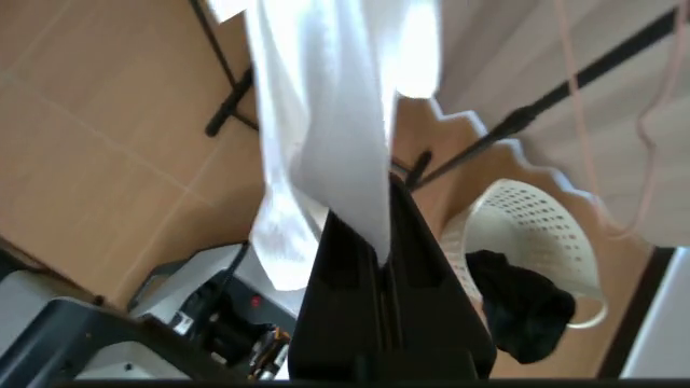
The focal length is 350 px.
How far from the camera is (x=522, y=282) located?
3.496 ft

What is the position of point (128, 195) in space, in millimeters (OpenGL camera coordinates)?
(-789, -4, -1275)

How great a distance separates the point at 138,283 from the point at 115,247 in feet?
0.512

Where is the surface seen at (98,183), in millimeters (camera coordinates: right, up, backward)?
(-898, 39, -1269)

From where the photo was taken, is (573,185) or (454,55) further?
(573,185)

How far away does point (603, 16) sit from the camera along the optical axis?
0.747 metres

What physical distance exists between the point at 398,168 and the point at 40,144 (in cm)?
132.7

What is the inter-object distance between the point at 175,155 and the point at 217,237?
35.1cm

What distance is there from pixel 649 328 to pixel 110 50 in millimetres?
2263

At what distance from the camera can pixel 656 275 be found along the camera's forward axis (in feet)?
4.304

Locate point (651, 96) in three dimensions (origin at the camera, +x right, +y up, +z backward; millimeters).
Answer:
(730, 232, -821)

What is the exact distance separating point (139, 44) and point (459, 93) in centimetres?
124.7

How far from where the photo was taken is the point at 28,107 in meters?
1.279

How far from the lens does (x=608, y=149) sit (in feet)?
3.479

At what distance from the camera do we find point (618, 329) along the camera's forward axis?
4.348 ft

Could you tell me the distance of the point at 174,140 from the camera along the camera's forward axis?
1322 millimetres

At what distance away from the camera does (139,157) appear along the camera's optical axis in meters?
1.299

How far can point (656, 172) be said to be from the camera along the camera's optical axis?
1.045 meters

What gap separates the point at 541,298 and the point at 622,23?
2.265 ft

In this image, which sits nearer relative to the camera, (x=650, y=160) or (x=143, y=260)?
(x=650, y=160)

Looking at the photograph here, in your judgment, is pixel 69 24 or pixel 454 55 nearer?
pixel 454 55
